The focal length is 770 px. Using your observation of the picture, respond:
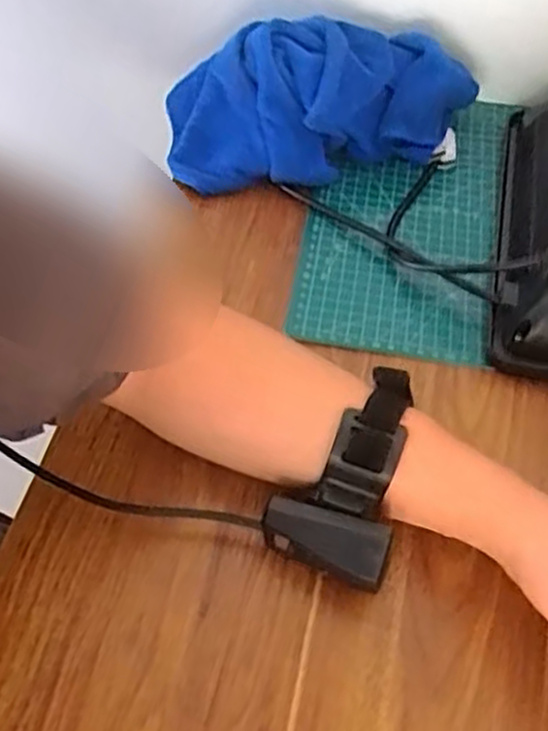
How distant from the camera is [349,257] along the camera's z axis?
1.867 feet

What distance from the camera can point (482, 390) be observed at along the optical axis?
497 mm

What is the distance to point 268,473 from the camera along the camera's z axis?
428mm

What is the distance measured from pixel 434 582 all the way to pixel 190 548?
138mm

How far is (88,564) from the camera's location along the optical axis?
0.423 metres

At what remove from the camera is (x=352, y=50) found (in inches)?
23.39

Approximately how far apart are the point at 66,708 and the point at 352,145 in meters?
0.452

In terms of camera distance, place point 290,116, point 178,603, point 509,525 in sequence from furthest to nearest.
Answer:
point 290,116 > point 178,603 > point 509,525

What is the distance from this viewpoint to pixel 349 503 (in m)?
0.408

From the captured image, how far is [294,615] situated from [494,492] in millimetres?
126

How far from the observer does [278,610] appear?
411mm

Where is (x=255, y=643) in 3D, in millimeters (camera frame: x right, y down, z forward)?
(-9, 147, 400)

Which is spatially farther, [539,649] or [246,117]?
[246,117]

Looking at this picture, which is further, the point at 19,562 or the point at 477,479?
the point at 19,562

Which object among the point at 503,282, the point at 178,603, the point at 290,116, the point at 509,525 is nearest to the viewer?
the point at 509,525

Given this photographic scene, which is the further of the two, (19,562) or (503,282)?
(503,282)

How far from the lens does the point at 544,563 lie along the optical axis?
365 millimetres

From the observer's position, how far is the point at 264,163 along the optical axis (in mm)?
600

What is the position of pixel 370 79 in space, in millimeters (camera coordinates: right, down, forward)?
(74, -219, 595)

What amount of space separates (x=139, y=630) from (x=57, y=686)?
4.7 centimetres

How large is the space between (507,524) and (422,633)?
0.079 m

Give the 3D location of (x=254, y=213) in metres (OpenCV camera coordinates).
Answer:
(-0.014, -0.118, 0.603)

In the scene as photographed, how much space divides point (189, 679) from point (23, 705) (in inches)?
3.20
